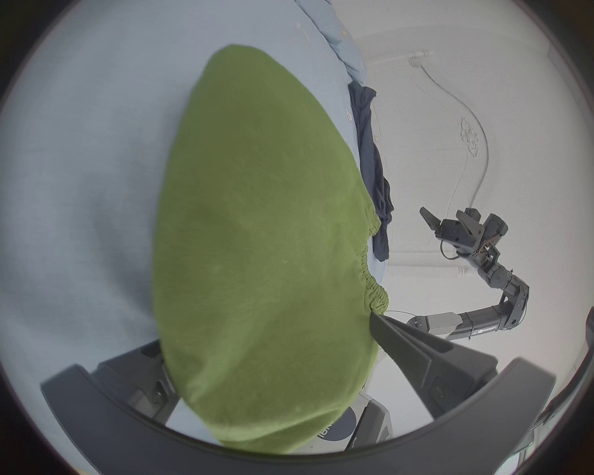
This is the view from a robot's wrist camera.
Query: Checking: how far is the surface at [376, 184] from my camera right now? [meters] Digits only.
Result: 0.403
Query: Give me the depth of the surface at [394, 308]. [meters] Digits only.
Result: 0.794
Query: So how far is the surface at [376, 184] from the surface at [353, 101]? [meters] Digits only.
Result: 0.280
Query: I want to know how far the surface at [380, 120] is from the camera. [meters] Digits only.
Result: 0.758
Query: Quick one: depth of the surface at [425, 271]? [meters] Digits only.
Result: 0.697
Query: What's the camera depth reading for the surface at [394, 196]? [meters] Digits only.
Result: 0.771
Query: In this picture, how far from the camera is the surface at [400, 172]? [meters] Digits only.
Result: 0.740
